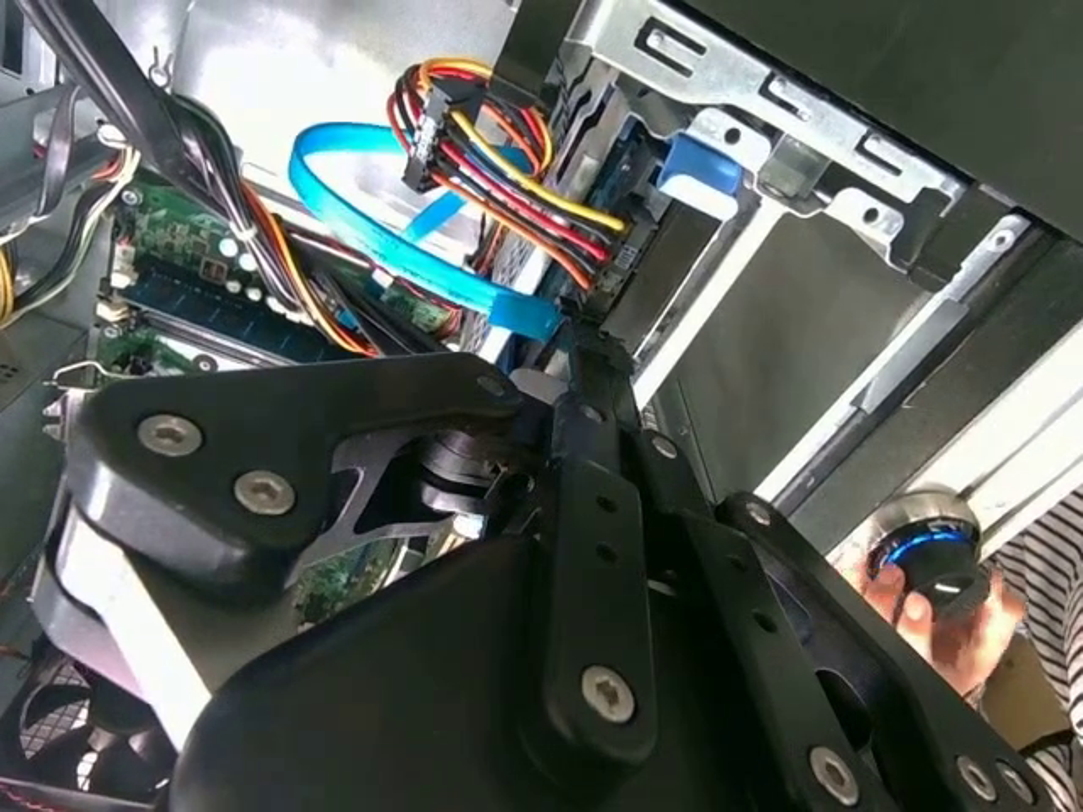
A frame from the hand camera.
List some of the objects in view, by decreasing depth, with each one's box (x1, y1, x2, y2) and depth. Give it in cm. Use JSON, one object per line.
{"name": "green motherboard", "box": [96, 326, 201, 374], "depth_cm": 32.2}
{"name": "black computer fan", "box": [0, 646, 176, 802], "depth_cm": 31.1}
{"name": "black cable bundle", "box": [15, 184, 110, 311], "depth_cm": 29.2}
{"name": "green motherboard", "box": [118, 174, 454, 335], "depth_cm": 28.8}
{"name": "black cable bundle", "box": [17, 0, 442, 355], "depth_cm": 20.2}
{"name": "multicolored power cable", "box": [388, 58, 624, 289], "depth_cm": 14.9}
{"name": "metal drive bracket", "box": [756, 213, 1031, 501], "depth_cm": 14.6}
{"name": "metal drive bracket", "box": [662, 107, 905, 264], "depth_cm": 14.1}
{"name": "metal drive bracket", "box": [569, 0, 965, 203], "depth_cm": 11.3}

